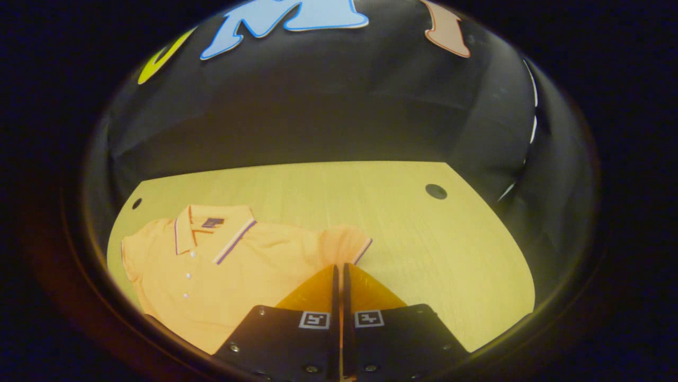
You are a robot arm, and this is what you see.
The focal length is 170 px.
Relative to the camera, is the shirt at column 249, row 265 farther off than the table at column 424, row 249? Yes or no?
No.
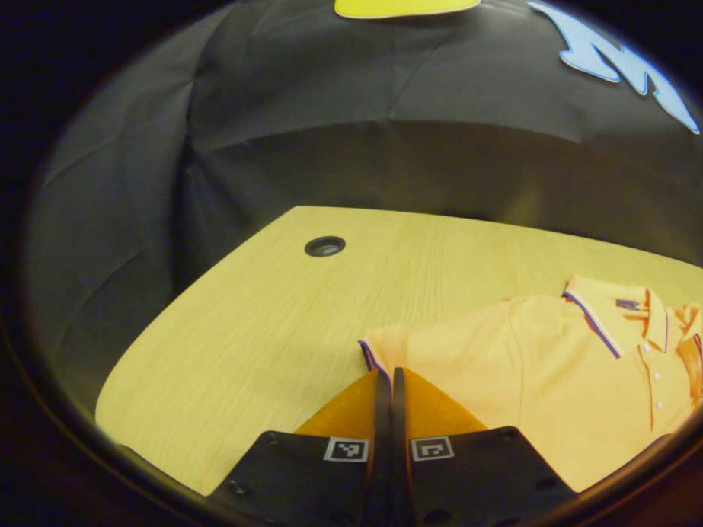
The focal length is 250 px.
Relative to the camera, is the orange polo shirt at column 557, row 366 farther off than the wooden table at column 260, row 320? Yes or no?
No.
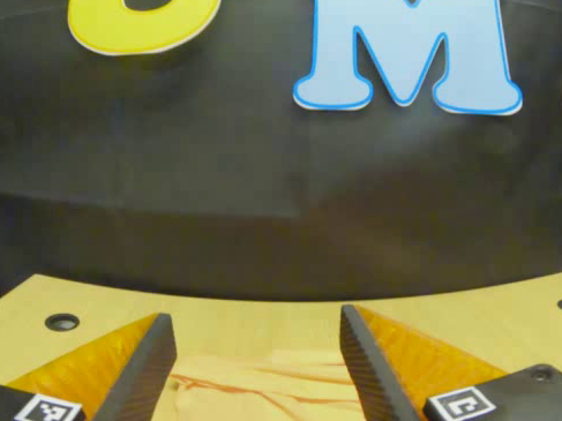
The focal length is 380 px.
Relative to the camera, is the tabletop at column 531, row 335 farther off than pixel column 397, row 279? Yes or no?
No.
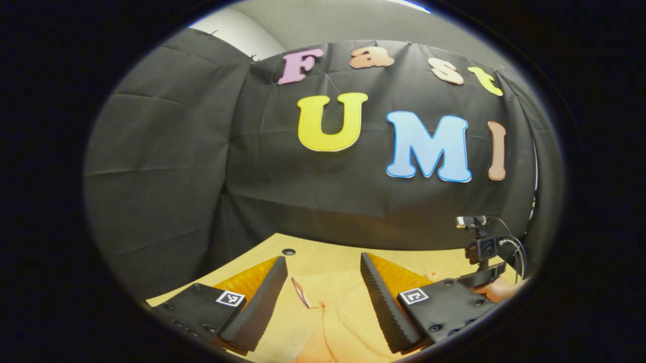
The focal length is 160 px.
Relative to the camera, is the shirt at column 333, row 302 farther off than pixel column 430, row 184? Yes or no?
No.
